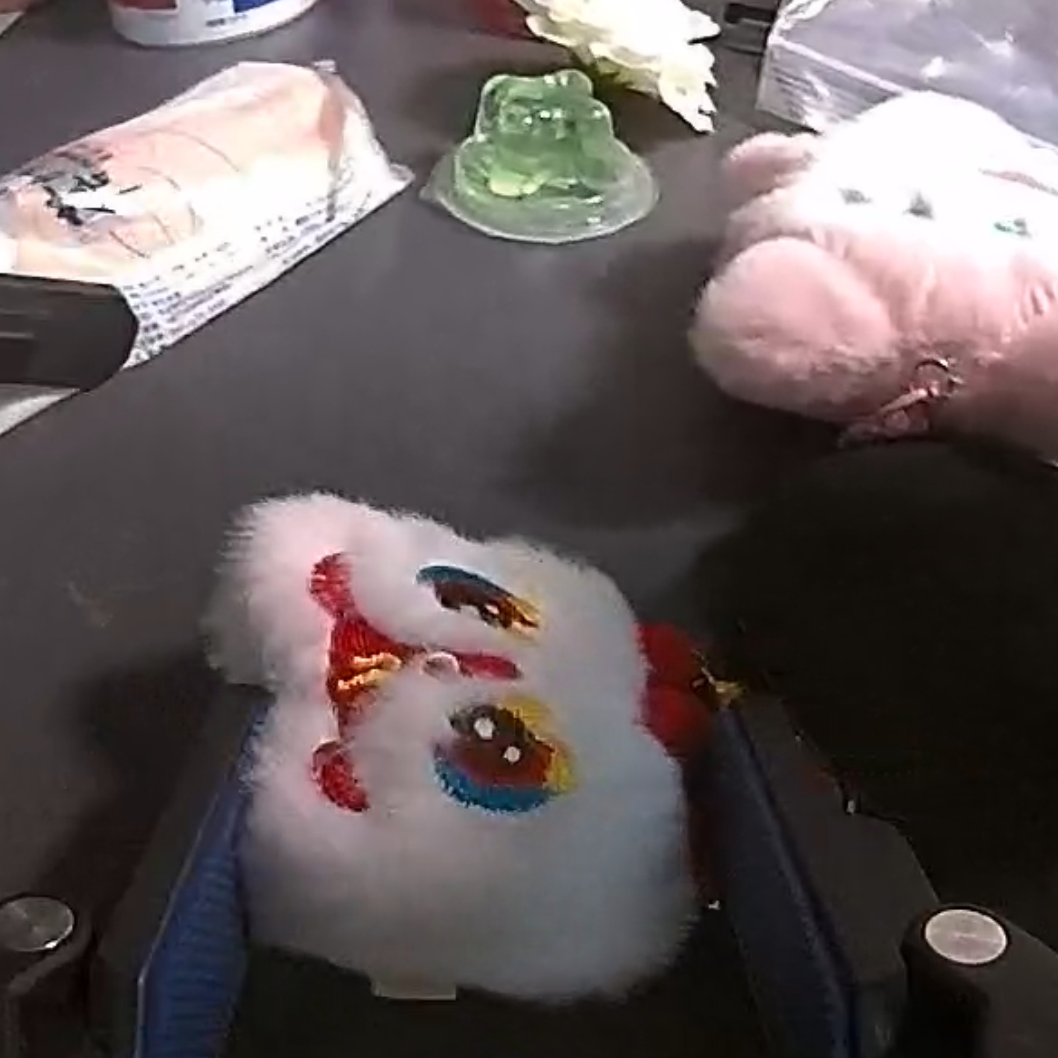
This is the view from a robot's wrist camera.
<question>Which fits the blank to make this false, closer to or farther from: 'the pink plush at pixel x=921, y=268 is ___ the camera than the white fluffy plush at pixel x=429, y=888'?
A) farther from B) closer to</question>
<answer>B) closer to</answer>
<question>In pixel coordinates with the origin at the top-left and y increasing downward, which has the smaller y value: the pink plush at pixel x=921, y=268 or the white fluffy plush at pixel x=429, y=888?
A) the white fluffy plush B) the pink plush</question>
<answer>B) the pink plush</answer>
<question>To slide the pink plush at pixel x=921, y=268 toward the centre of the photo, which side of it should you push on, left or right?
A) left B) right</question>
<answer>B) right</answer>
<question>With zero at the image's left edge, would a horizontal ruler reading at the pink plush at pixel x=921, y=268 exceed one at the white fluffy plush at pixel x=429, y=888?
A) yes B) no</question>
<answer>A) yes</answer>
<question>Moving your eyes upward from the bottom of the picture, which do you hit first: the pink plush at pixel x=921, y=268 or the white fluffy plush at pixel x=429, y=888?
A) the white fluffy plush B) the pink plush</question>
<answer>A) the white fluffy plush</answer>
